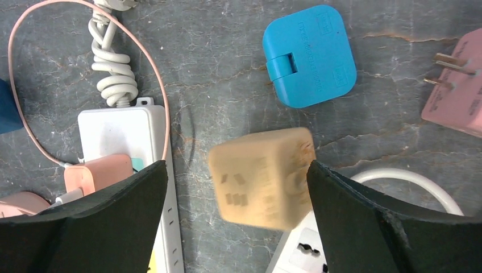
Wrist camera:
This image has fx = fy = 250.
If the tan cube at pixel (260, 162) is the reference, is the white power strip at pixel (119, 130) closer to the camera or farther away?
(A) farther
(B) closer
-> A
which side of the image does the white power strip need to move toward to line up with the gripper?
(A) right
(B) left
-> A
Which horizontal direction, as seen in the wrist camera image, should the pink plug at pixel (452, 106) be moved so it's aligned with the gripper?
(A) right
(B) left
-> B
